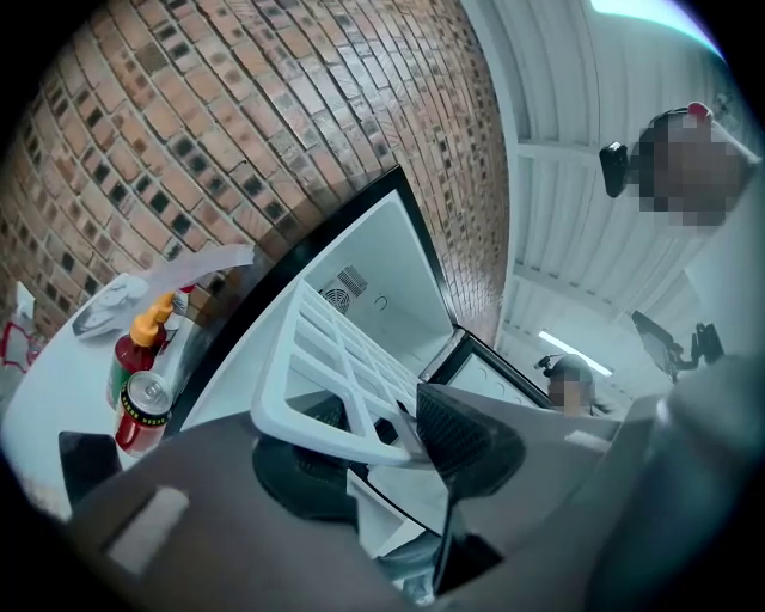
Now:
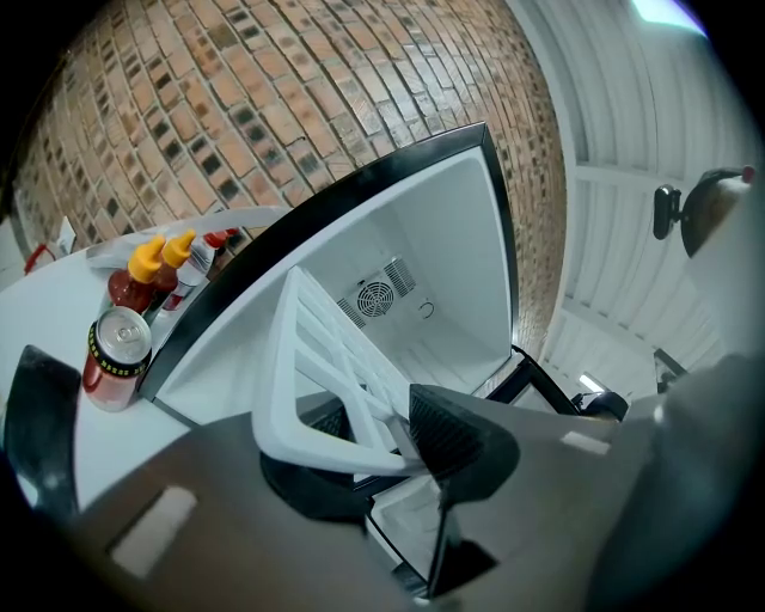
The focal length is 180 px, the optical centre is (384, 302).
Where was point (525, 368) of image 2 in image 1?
[466, 342]
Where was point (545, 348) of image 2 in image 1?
[504, 311]
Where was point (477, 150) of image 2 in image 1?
[394, 193]
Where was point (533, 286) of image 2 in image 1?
[481, 260]
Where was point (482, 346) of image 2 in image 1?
[430, 327]
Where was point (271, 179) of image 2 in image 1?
[220, 208]
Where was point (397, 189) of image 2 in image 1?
[332, 247]
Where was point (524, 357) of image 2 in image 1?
[464, 332]
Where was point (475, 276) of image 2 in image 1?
[411, 278]
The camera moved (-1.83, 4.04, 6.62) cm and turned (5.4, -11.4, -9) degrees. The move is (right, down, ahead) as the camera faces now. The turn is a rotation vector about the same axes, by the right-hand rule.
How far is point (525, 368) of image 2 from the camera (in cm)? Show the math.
Match in image 1: (466, 342)
Lens distortion: too large to triangulate
Depth by eye ≈ 28.9 cm
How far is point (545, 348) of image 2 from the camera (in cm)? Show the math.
Match in image 1: (504, 311)
Lens distortion: too large to triangulate
Depth by eye ≈ 201.2 cm
